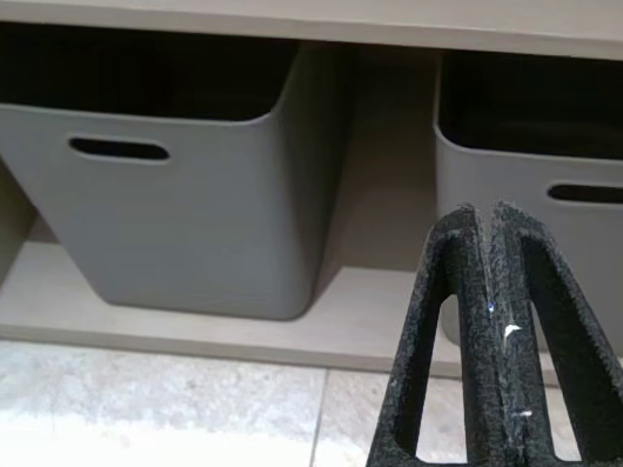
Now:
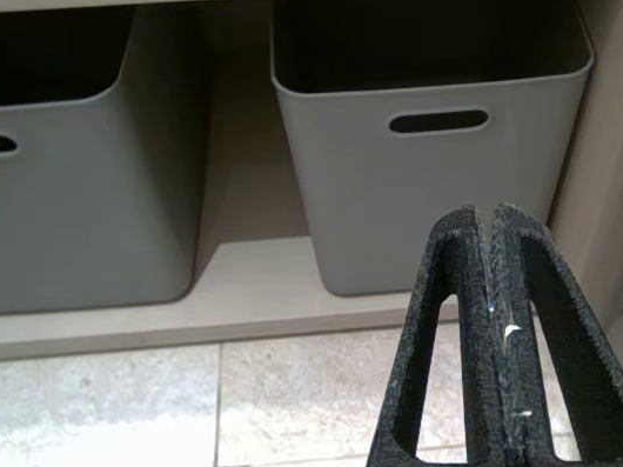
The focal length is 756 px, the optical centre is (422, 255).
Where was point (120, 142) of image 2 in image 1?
[268, 166]
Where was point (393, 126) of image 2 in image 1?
[551, 192]
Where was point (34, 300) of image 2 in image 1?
[156, 297]
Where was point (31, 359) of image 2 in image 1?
[143, 352]
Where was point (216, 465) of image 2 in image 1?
out of view
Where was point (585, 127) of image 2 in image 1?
out of view
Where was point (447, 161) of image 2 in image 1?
[598, 234]
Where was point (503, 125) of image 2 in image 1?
out of view
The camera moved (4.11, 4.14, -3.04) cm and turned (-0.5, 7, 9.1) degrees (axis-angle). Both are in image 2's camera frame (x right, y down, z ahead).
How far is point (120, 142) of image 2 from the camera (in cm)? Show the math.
In image 1: (268, 166)
Lens distortion: small
Corrected for the turn = (268, 166) rotated by (0.5, -7, -9.1) degrees = (156, 190)
Shift in y = 190 - 142 = 48 px
Pixels from centre = 190 - 255 = -65 px
Depth = (focal length × move down - pixels from centre × move ahead) / shift = (756 × 4.14 - (-65) × (-3.04)) / 48 = (3129.84 - 197.6) / 48 = 2932.24 / 48 = 61.1 cm
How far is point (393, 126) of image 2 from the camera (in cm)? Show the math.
In image 1: (551, 192)
Lens distortion: small
Corrected for the turn = (551, 192) rotated by (0.5, -7, -9.1) degrees = (446, 174)
Shift in x = 446 - 393 = 53 px
Pixels from centre = 446 - 422 = 24 px
Depth = (focal length × move right - pixels from centre × move ahead) / shift = (756 × 4.11 - 24 × (-3.04)) / 53 = (3107.16 - (-72.96)) / 53 = 3180.12 / 53 = 60.0 cm
